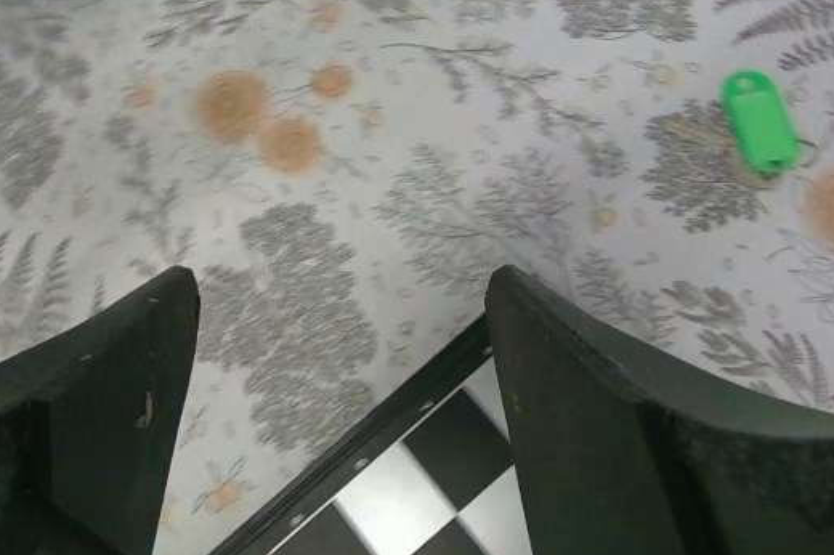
Question: Find the depth of the floral cloth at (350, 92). Report lengths in inches. Answer in a sentence.
Answer: Judging by eye, the floral cloth is 13.7 in from the camera.

